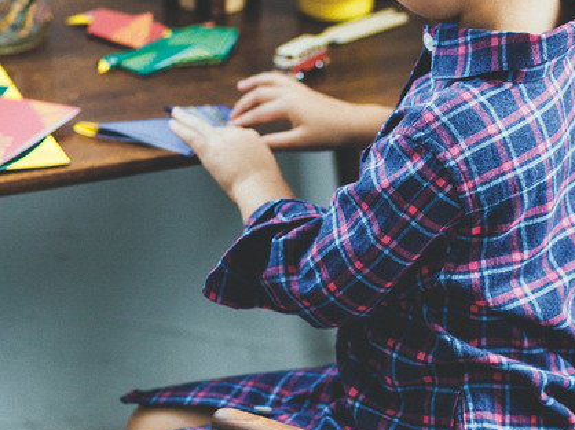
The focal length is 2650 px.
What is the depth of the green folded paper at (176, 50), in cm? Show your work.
Opposite edges: (98, 62), (237, 38)
Physical span: about 12.8 cm
Span in the image = sqrt((237 - 98)^2 + (62 - 38)^2) = 141 px
Depth = focal length * physical span / span in the image = 2650 * 12.8 / 141 = 240.6 cm
